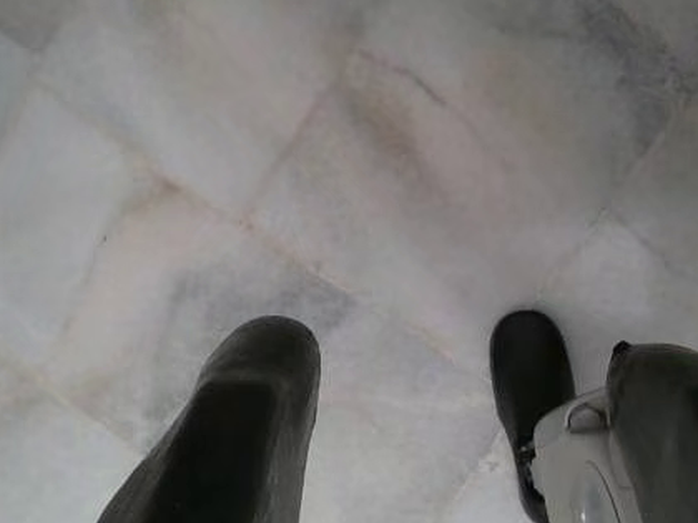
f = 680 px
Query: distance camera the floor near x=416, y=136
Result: about 647 millimeters
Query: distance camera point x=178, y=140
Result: about 696 millimeters
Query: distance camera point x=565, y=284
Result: about 614 millimeters
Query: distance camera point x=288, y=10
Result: about 675 millimeters
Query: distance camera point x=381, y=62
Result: about 655 millimeters
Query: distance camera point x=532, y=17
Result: about 628 millimeters
